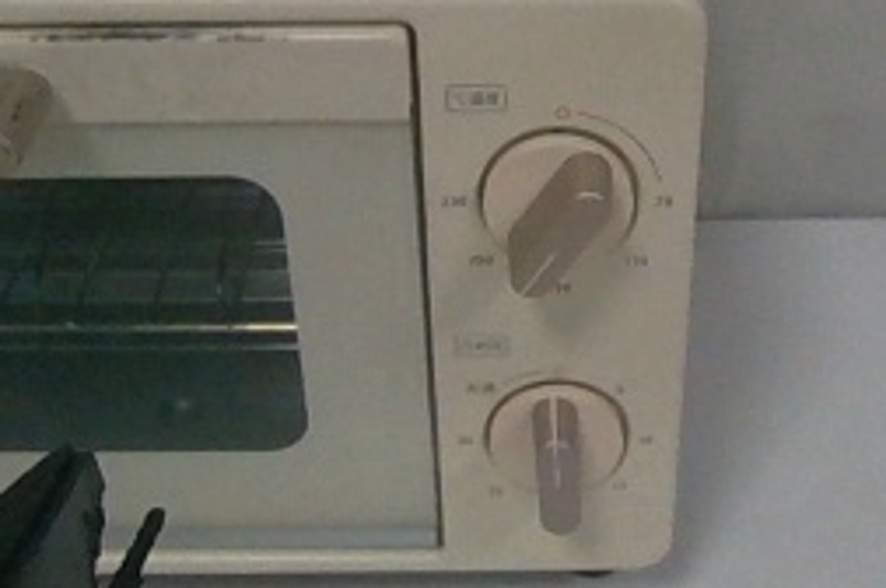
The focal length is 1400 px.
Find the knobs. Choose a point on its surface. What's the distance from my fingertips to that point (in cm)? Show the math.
Where the fingertips would meet: pixel (608, 456), depth ≈ 10.0 cm
Knobs: pixel (562, 222), depth ≈ 30.7 cm
Forward = object depth - fingertip depth = 30.7 - 10.0 = 20.7 cm
Right of the fingertips ≈ 0.6 cm
Down from the fingertips ≈ -0.5 cm
Distance = sqrt(forward^2 + right^2 + down^2) = sqrt(20.7^2 + 0.6^2 + (-0.5)^2) = 20.7 cm
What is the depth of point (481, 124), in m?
0.31
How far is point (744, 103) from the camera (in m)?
0.55
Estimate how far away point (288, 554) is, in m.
0.38
